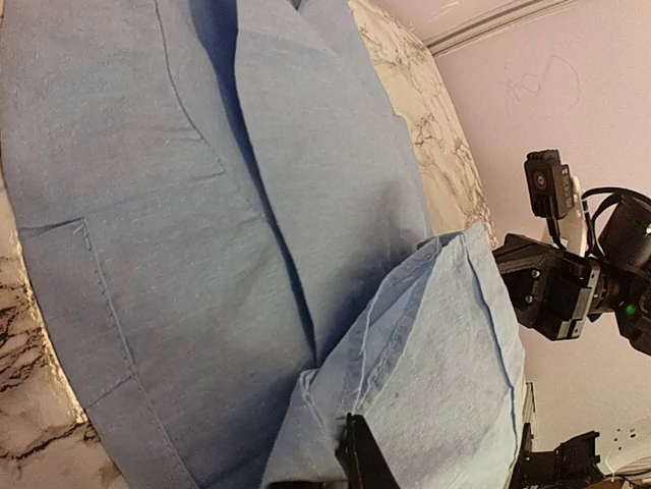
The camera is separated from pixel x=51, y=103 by 3 in.
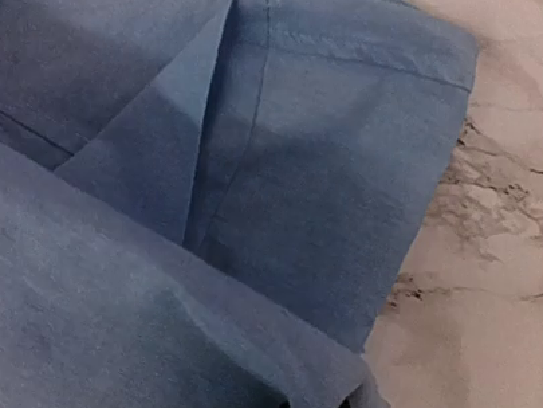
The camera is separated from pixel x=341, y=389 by 3 in.
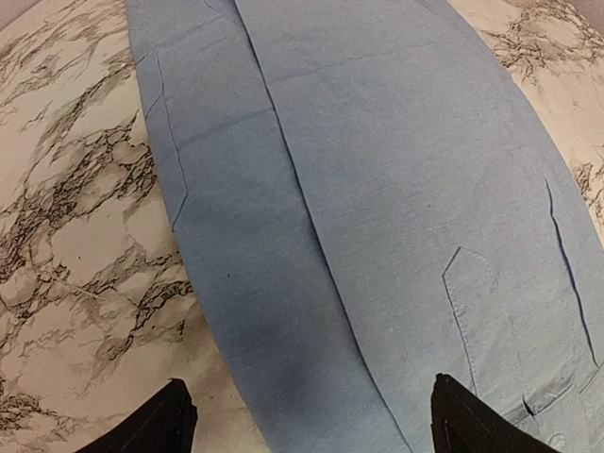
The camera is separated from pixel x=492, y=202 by 7 in.
